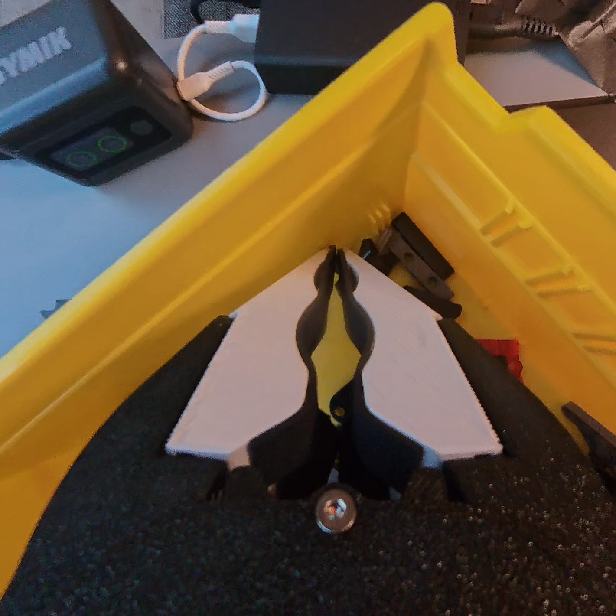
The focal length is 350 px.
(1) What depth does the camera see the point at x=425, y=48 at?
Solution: 73 mm from the camera.
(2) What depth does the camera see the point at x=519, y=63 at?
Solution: 162 mm from the camera.
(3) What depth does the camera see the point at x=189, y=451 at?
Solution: 68 mm from the camera.
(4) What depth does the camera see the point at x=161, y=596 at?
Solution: 48 mm from the camera.
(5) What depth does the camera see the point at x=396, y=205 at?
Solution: 151 mm from the camera.
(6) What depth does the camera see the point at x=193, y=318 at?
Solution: 120 mm from the camera.
